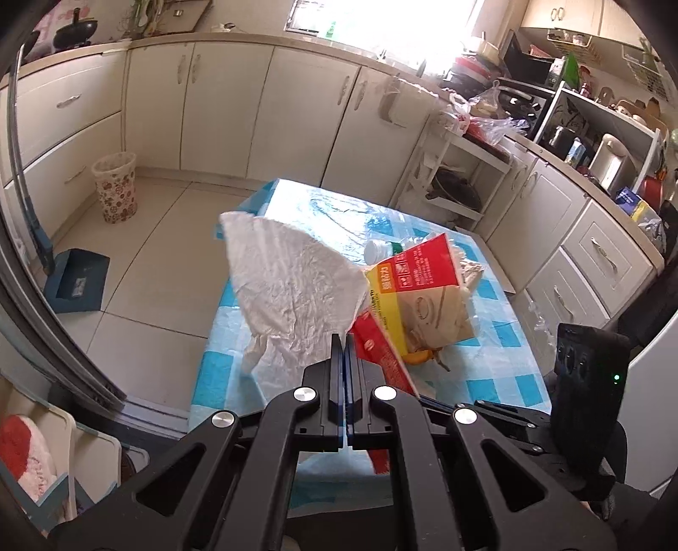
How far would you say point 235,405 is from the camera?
0.633 ft

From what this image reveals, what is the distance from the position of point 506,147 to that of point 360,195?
784 mm

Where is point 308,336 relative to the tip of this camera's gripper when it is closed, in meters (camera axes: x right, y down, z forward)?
(-0.016, 0.000, 0.016)

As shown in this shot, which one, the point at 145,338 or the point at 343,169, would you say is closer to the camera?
the point at 145,338

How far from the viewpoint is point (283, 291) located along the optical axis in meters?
0.16

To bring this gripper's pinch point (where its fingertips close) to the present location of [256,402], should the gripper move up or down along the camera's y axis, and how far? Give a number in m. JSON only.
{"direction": "down", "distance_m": 0.076}

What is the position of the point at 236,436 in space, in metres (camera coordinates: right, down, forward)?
(-0.029, 0.046, 0.061)

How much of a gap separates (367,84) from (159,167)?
3.523ft

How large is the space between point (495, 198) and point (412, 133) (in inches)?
19.33

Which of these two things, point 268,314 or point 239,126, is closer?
point 268,314

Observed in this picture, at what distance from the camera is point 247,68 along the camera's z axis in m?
0.78

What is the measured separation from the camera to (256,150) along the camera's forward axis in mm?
1057

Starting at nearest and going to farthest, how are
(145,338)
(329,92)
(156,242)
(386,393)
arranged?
(386,393), (145,338), (156,242), (329,92)

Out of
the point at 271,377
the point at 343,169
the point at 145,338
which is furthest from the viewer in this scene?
the point at 343,169

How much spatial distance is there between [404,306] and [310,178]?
1080 mm

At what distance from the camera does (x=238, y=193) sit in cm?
118.8

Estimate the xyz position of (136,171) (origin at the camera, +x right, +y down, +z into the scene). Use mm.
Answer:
(-1072, -554, 1007)

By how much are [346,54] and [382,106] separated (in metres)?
0.28

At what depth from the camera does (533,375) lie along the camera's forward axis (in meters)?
0.32

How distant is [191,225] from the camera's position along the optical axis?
0.94 metres

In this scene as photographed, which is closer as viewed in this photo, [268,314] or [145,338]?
[268,314]

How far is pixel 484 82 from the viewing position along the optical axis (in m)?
0.95

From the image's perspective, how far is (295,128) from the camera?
100.0 centimetres

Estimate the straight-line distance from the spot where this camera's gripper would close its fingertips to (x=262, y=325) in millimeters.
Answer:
54

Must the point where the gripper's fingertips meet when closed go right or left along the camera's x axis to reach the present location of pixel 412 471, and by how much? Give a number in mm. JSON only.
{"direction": "right", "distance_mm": 17}

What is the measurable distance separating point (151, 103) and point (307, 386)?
137.7cm

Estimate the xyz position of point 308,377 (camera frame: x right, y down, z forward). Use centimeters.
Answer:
(-1.1, 3.8, 9.2)
